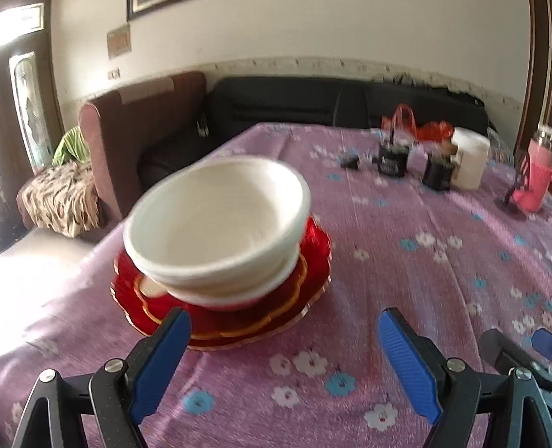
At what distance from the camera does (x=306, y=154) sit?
0.55m

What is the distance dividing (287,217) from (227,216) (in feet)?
0.21

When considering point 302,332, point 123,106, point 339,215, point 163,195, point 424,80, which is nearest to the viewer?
point 302,332

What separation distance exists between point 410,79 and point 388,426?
178.4 centimetres

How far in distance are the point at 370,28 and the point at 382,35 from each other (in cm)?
9.4

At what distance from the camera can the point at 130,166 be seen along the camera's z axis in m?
1.24

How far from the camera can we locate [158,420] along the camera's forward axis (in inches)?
5.44

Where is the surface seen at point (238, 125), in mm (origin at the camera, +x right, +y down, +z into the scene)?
(-233, -610, 1547)

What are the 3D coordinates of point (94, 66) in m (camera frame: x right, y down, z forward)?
(-1.801, -1.586, 1.803)

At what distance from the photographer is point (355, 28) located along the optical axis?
1.29 metres

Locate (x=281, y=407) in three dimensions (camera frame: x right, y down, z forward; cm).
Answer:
(0.3, 13.1, 15.6)

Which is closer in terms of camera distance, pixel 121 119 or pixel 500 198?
pixel 500 198

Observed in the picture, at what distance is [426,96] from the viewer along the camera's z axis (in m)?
1.22

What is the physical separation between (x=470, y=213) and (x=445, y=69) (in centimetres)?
154.8

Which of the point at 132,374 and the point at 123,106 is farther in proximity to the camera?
the point at 123,106

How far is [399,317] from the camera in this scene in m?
0.10

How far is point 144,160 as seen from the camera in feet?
4.21

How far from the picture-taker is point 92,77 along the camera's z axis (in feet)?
6.15

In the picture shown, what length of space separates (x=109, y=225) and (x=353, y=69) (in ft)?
5.90

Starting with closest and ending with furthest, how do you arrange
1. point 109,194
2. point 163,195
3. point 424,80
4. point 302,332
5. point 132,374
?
point 132,374 < point 302,332 < point 163,195 < point 109,194 < point 424,80

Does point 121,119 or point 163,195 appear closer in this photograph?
point 163,195

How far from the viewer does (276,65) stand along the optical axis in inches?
61.66

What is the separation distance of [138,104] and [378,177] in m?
1.27
